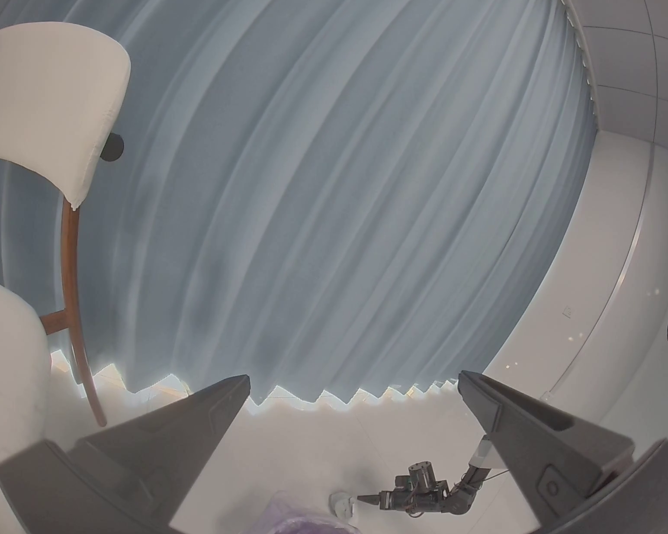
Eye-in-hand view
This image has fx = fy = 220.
Input: What distance separates point (x=389, y=345) from the camera in inches? Format: JSON
Output: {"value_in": 31.9}
Input: What distance separates point (x=402, y=390) from the camera in inches? Format: JSON
Output: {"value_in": 41.5}
Input: What distance separates point (x=277, y=129) from the camera in inches? Format: JSON
Output: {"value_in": 16.1}
Input: What distance separates point (x=260, y=362) from the camera in inches? Format: JSON
Output: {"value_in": 24.9}
Input: What distance separates point (x=461, y=333) from the camera in inches? Format: JSON
Output: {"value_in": 39.9}
Input: What distance separates point (x=271, y=299) from the camera in inches? Format: JSON
Output: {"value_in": 23.1}
